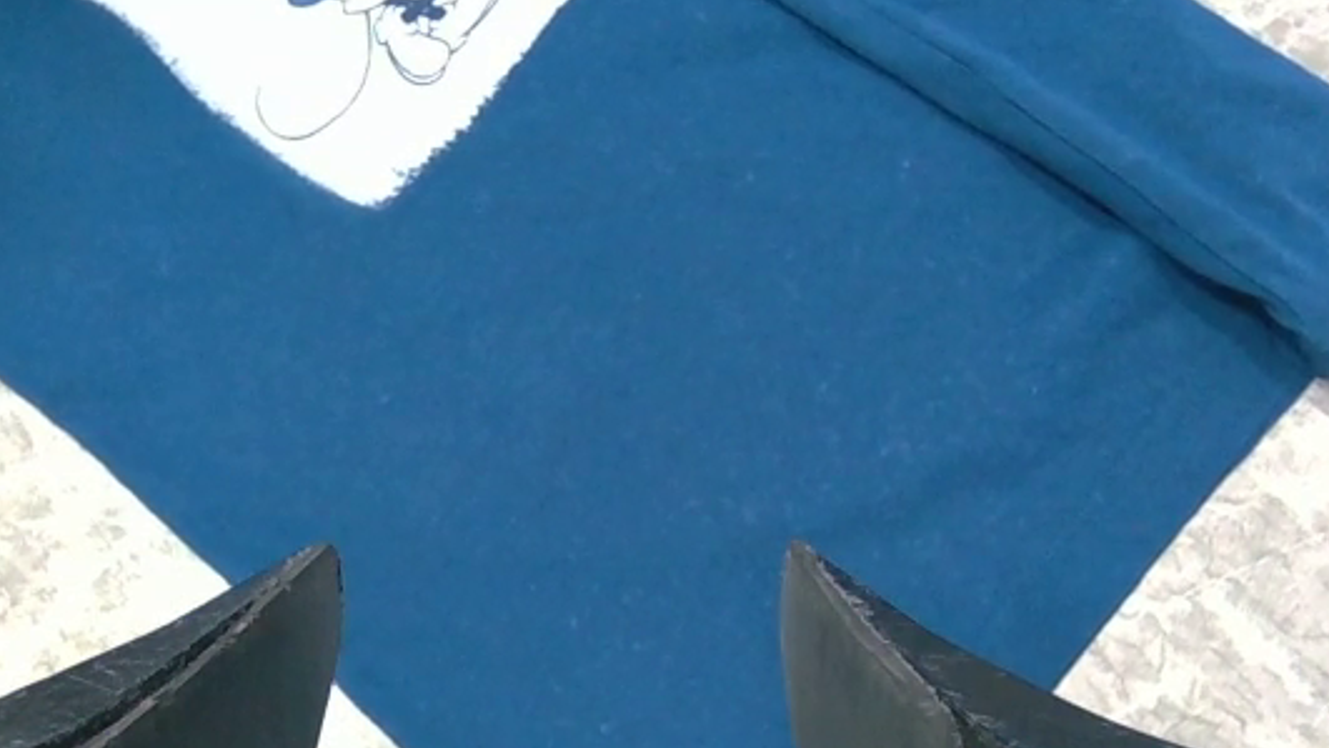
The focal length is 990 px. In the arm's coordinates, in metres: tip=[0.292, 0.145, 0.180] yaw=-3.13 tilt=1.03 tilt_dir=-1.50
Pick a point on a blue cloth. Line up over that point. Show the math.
Blue cloth: at (884, 231)
Going straight down, the gripper lands at: (637, 587)
Gap right in the picture ≈ 0.081 m
Gap up in the picture ≈ 0.114 m
Picture right, in the arm's axes = (cos(yaw), sin(yaw)) = (cos(-3.13), sin(-3.13)) = (-1.000, -0.012)
Picture up, in the arm's axes = (-sin(yaw), cos(yaw)) = (0.012, -1.000)
Move = gap right × picture right + gap up × picture up = 0.081 × (-1.000, -0.012) + 0.114 × (0.012, -1.000) = (-0.080, -0.115) m
Target = tip + move = (0.292, 0.145) + (-0.080, -0.115) = (0.212, 0.030) m
Distance to move = √((-0.080)² + (-0.115)²) = 0.140 m
Lined up before the move (within 0.02 m)? 0.140 ≥ 0.02, so no
